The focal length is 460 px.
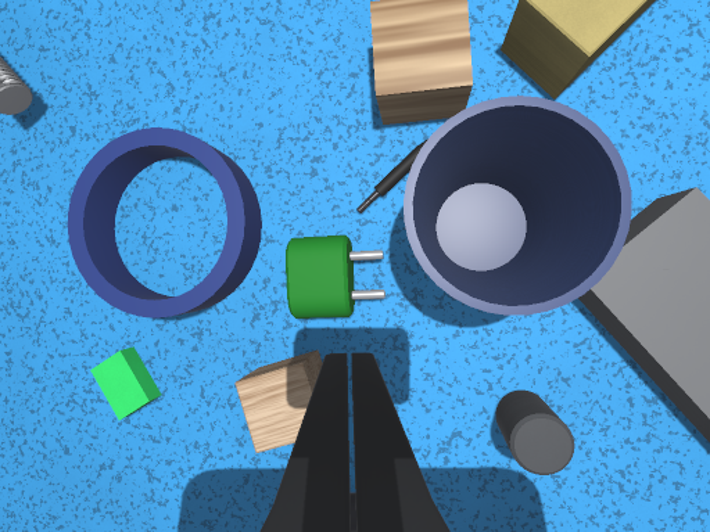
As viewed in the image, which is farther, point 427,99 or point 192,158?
point 192,158

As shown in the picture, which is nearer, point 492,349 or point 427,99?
point 427,99

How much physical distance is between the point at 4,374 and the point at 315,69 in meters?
0.245

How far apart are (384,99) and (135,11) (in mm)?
160

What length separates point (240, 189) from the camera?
0.720 ft

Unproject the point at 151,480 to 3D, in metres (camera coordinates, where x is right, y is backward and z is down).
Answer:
(-0.111, -0.250, 0.117)

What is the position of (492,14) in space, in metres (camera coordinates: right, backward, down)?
(0.068, -0.225, -0.124)

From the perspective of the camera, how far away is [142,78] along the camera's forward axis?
0.823 ft

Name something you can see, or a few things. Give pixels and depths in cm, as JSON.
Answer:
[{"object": "charger", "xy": [325, 276], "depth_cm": 21.2}, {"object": "block", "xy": [278, 399], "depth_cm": 20.5}, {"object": "cylinder", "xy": [534, 432], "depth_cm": 18.5}, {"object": "plug", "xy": [391, 178], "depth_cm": 22.5}, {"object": "cup", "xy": [517, 205], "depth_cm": 21.9}, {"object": "cube", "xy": [420, 58], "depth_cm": 19.0}]

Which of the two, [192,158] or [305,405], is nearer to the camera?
[305,405]

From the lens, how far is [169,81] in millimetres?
249

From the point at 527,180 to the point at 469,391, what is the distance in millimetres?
105

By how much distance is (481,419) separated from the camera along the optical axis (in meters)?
0.225

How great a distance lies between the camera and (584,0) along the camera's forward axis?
17.5 centimetres

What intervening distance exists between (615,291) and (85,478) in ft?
0.942

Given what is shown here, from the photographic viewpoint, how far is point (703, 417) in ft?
0.619

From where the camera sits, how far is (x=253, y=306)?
0.794ft

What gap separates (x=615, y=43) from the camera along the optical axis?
0.713ft
